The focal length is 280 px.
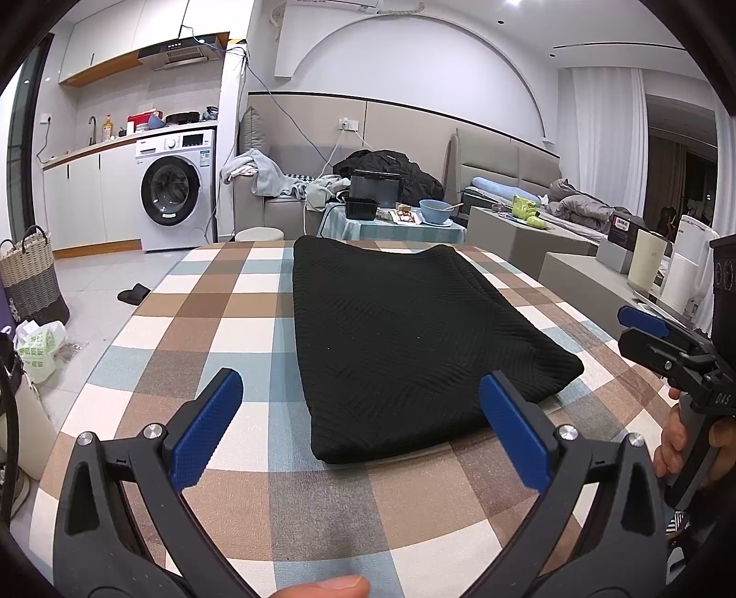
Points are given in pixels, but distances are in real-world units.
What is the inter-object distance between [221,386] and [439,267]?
41.1 cm

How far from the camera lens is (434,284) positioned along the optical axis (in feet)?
1.336

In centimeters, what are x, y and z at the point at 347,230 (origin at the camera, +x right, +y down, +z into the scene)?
(-4.8, -24.9, 120.8)

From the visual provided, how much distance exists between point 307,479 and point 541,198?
364.5 centimetres

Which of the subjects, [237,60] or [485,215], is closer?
[485,215]

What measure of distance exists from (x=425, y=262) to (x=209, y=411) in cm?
44.4

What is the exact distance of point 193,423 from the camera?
0.230 ft

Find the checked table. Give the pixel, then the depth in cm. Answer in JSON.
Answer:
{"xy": [221, 331], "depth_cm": 27.8}

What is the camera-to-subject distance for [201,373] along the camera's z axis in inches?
8.58

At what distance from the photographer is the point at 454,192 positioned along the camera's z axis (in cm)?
271.4

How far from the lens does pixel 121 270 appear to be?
1.378m

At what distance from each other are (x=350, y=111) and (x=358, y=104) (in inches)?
4.27

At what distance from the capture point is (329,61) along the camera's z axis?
1988mm

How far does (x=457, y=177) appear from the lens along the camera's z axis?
2646 mm

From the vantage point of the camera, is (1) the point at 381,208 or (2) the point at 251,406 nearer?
(2) the point at 251,406

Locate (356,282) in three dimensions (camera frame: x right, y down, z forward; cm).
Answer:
(-0.3, -0.8, 38.5)

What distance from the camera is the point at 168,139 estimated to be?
140.2 centimetres

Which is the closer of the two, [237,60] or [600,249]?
[600,249]
